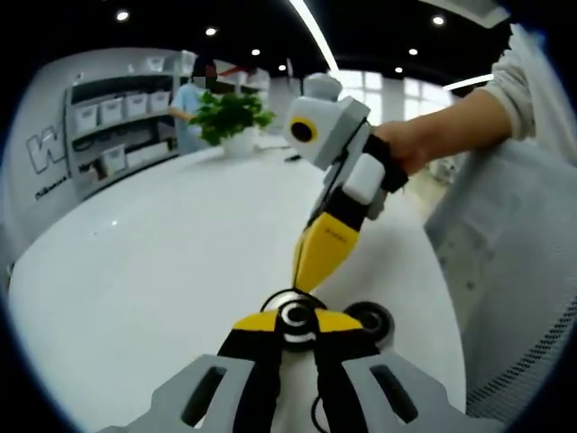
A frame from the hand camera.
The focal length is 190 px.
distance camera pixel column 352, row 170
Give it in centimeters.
12.1 centimeters
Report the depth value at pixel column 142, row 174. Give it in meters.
0.710 meters
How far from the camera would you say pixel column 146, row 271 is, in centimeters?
17.6 centimeters
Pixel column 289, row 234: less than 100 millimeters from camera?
nope
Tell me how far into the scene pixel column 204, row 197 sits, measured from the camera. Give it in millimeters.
374 millimeters
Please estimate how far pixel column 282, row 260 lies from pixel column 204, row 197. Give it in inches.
10.3 inches
